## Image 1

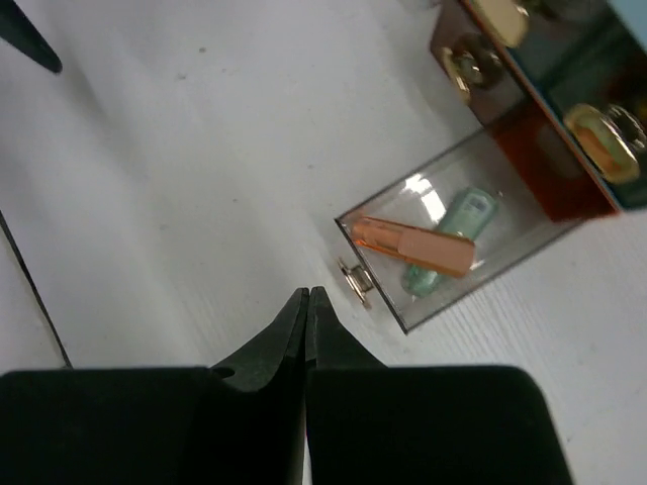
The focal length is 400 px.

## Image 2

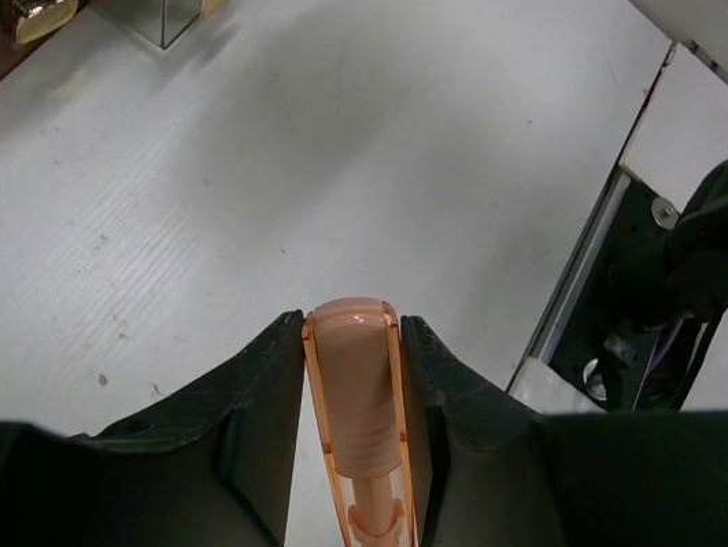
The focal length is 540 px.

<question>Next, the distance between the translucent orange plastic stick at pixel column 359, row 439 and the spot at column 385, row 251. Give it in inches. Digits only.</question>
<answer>8.6</answer>
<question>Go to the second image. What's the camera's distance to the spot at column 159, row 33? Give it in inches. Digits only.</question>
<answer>13.0</answer>
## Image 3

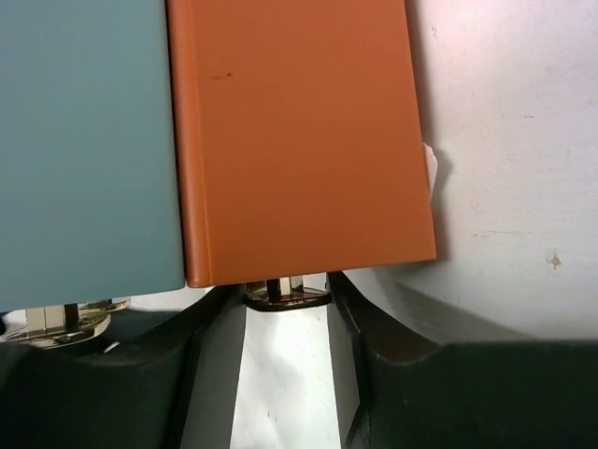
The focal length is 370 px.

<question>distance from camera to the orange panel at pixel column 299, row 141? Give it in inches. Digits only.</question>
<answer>3.8</answer>
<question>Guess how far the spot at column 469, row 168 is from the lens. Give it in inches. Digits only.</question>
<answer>4.0</answer>
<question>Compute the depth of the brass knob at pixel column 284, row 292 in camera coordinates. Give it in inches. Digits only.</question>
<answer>4.9</answer>
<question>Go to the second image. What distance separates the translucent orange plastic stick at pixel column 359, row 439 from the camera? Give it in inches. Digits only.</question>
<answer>6.0</answer>
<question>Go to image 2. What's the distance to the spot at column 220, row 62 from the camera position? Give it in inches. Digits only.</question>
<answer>14.1</answer>
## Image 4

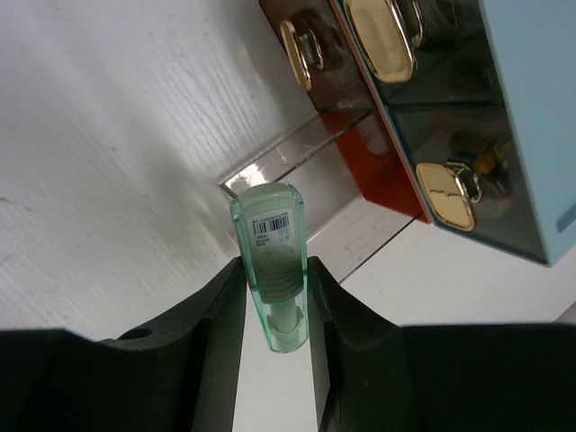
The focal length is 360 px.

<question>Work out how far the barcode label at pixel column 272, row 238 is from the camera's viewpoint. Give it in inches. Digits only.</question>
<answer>5.3</answer>
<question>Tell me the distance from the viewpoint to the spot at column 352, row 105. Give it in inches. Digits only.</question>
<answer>8.1</answer>
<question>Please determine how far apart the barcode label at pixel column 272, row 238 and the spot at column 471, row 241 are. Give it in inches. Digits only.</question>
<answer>11.4</answer>
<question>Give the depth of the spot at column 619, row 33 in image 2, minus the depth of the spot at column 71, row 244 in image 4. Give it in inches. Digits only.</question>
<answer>11.9</answer>
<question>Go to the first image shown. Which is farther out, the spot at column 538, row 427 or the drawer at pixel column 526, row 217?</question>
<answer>drawer at pixel column 526, row 217</answer>
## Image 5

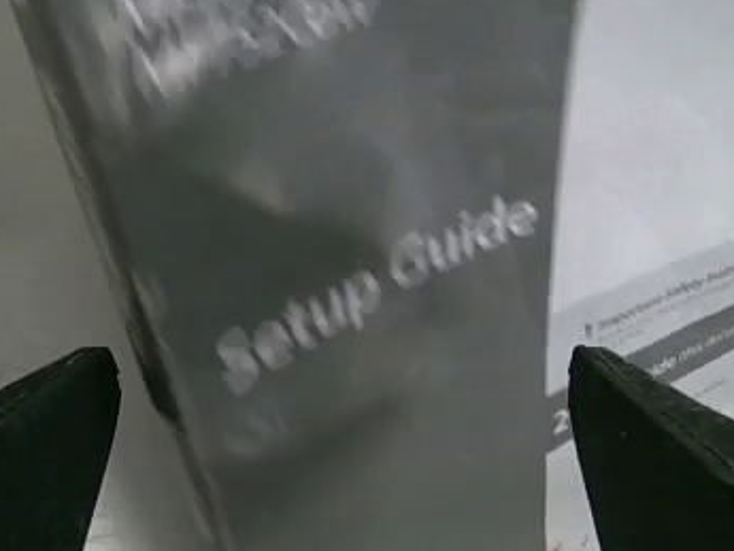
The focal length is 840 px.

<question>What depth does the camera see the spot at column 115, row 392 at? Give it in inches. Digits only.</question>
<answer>6.0</answer>
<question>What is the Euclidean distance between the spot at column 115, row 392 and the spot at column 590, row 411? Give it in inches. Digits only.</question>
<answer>3.3</answer>
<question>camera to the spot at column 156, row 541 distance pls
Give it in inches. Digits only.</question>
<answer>7.3</answer>
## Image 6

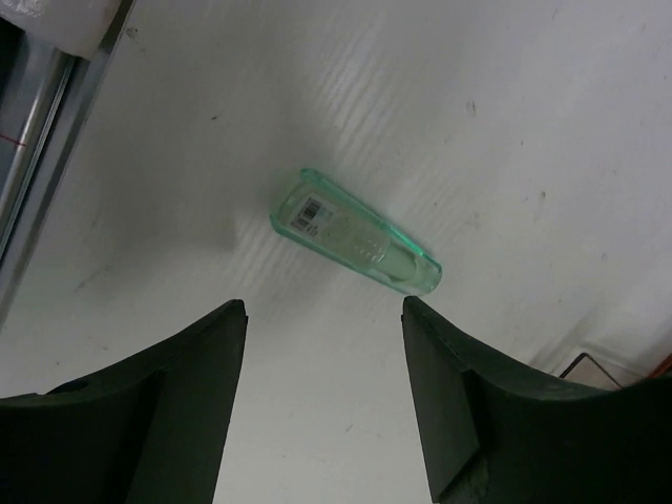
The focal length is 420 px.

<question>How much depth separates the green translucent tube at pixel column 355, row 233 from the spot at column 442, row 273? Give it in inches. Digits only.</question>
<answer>1.3</answer>
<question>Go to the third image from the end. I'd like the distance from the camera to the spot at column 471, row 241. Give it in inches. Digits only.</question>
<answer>13.9</answer>
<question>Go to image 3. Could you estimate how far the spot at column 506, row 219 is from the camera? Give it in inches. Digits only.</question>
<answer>3.6</answer>
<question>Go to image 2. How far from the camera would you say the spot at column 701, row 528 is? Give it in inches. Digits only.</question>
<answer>1.2</answer>
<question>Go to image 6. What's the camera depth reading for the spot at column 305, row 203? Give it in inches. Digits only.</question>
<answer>6.2</answer>
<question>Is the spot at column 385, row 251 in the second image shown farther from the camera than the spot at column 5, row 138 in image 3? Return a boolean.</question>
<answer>true</answer>
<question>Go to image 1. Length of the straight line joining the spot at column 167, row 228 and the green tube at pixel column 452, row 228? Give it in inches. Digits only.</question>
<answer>8.5</answer>
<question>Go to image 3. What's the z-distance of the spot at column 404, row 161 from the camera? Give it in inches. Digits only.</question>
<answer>4.3</answer>
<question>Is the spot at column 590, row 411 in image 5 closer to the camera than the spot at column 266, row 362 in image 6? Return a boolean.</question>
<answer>true</answer>
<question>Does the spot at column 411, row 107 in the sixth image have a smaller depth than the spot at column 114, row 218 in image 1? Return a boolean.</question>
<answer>true</answer>
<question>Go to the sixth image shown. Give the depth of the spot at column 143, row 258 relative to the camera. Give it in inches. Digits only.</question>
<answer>6.5</answer>
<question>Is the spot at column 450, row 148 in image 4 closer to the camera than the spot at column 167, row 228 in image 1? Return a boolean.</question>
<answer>true</answer>
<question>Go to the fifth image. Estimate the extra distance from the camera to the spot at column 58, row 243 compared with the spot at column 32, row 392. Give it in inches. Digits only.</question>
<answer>2.1</answer>
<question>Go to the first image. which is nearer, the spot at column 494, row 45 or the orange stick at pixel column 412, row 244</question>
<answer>spot at column 494, row 45</answer>
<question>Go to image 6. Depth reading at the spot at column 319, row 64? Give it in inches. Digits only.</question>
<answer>5.7</answer>
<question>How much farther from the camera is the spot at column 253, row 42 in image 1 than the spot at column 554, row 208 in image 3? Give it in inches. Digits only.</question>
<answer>9.1</answer>
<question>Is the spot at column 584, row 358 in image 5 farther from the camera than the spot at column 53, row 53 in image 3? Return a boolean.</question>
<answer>true</answer>
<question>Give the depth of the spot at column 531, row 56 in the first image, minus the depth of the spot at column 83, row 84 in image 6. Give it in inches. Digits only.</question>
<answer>2.8</answer>
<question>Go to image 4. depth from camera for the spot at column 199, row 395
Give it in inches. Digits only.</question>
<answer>2.6</answer>
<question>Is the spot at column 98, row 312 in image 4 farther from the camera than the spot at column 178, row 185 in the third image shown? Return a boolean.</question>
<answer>true</answer>
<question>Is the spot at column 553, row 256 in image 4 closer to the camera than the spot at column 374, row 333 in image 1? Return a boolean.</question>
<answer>true</answer>
